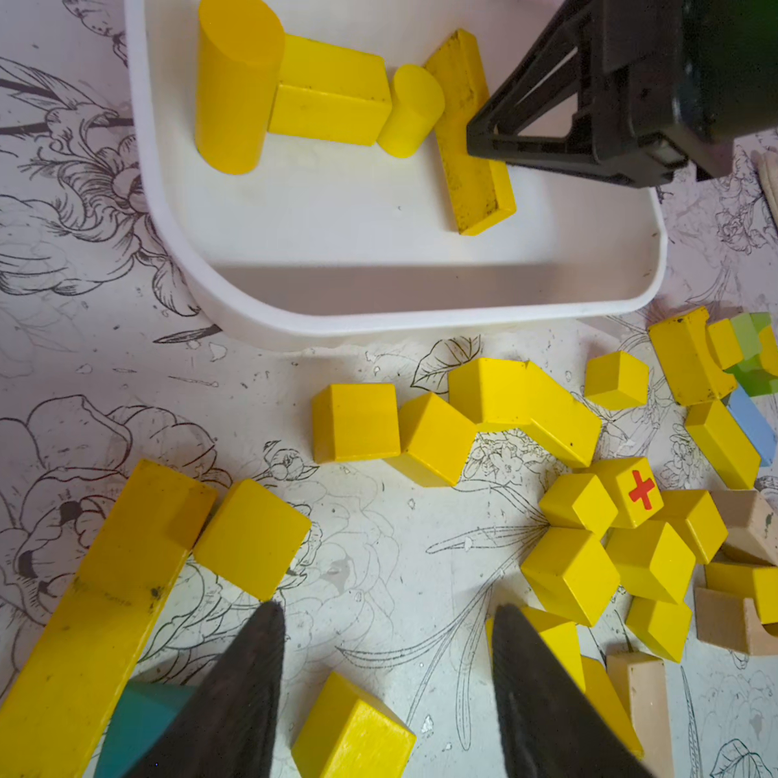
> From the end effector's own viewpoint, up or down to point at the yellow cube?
The gripper should go down.
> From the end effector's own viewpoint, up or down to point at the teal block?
The gripper should go down.
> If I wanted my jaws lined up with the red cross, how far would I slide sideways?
I'd say 13.5 cm to the right.
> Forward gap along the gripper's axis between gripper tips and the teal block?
1.9 cm more.
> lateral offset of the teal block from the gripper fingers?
Looks like 8.3 cm to the left.
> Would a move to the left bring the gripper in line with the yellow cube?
yep
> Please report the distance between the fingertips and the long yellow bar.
11.0 cm, roughly.
